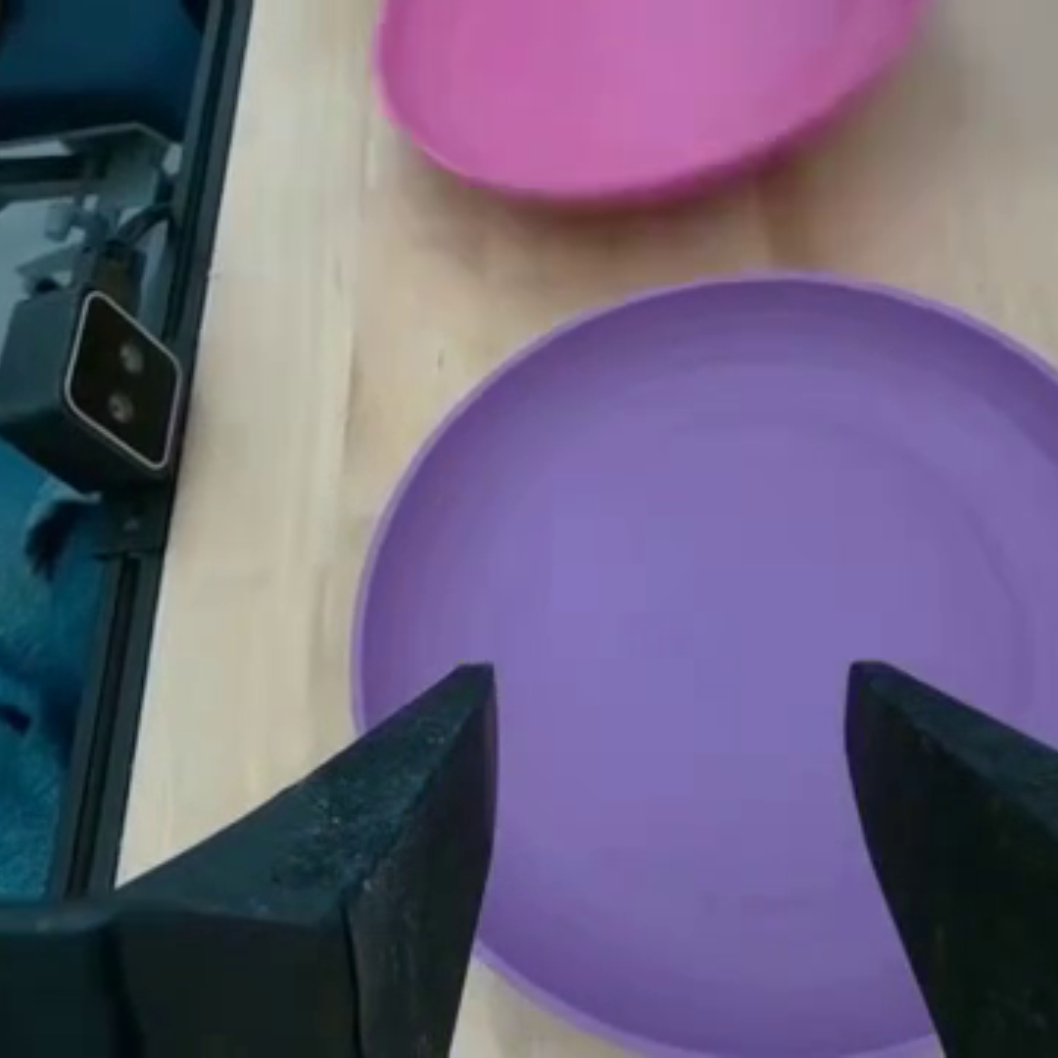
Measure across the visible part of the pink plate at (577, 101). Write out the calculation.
Physical span ≈ 15.4 cm
Edges: (386, 101), (847, 101)
Span in the image = 847 - 386 = 461 px
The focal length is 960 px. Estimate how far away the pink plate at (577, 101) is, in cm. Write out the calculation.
Distance from the camera = focal length × physical span / span in the image = 960 × 15.4 / 461 = 32.1 cm
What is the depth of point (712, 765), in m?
0.232
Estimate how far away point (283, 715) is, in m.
0.263
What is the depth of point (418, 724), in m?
0.087
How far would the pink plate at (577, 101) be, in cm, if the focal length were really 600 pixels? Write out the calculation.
Distance from the camera = focal length × physical span / span in the image = 600 × 15.4 / 461 = 20.0 cm
